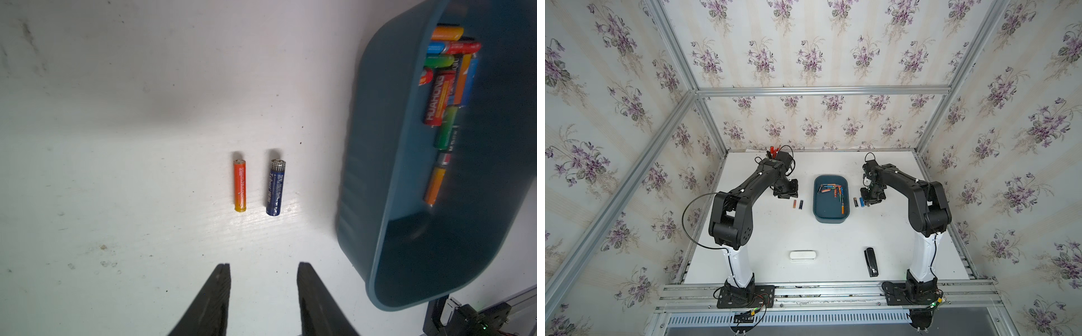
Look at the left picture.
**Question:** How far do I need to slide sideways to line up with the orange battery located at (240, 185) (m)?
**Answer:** left 0.022 m

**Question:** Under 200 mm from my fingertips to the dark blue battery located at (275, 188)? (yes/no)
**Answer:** yes

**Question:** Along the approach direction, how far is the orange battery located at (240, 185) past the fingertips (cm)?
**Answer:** approx. 7.2 cm

